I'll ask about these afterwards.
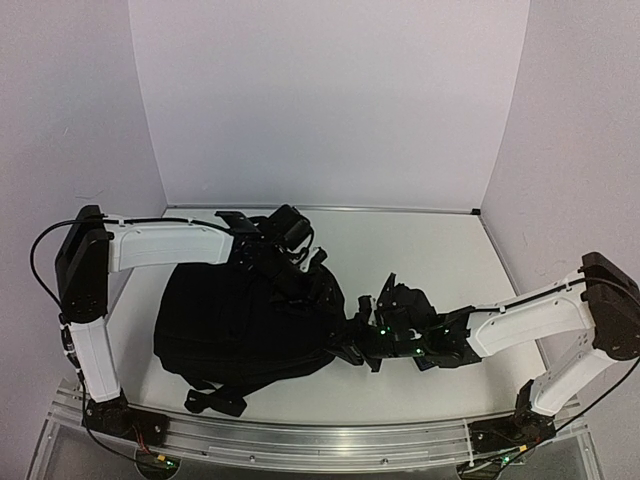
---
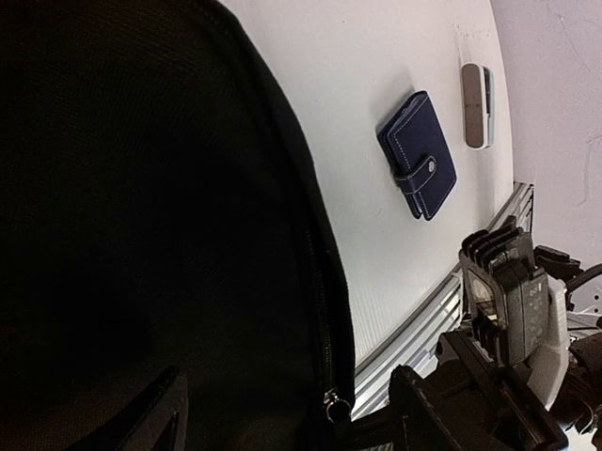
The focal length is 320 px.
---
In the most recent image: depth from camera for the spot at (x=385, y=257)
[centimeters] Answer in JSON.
{"answer_cm": 29.0}
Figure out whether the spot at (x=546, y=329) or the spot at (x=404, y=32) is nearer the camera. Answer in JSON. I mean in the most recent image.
{"answer": "spot at (x=546, y=329)"}
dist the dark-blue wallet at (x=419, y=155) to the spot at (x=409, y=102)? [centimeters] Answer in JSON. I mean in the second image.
{"answer_cm": 4.9}
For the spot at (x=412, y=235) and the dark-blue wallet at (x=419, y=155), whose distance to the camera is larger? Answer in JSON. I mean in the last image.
{"answer": "spot at (x=412, y=235)"}
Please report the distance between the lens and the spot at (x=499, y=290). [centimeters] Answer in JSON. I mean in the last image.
{"answer_cm": 9.0}
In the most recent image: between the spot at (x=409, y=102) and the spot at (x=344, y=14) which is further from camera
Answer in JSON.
{"answer": "spot at (x=409, y=102)"}
